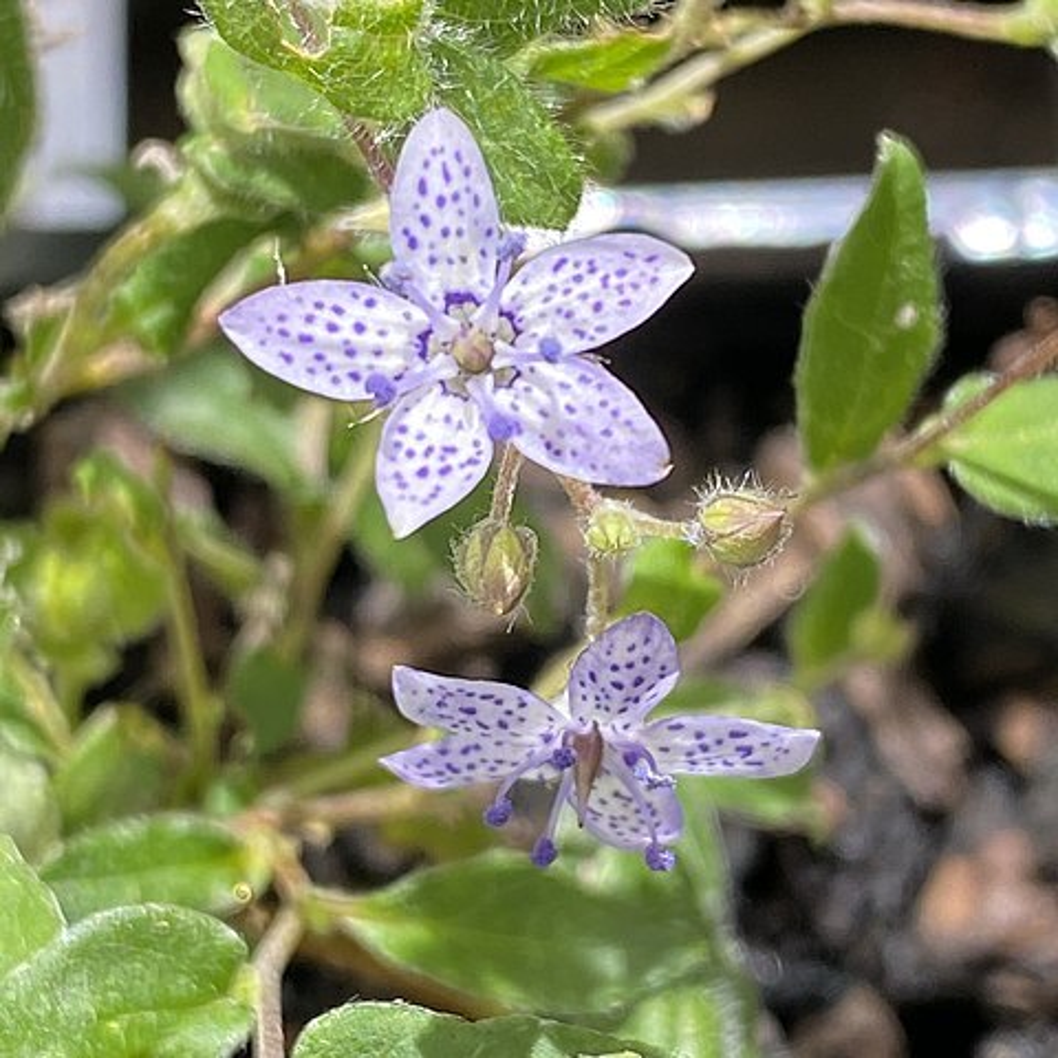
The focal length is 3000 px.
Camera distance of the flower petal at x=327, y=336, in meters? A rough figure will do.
0.09 m
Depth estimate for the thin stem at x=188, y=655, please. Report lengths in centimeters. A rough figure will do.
12 cm
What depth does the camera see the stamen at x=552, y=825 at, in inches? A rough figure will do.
4 in
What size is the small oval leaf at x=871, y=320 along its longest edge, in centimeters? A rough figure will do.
1 cm
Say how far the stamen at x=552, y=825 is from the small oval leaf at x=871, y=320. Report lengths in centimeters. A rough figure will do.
2 cm
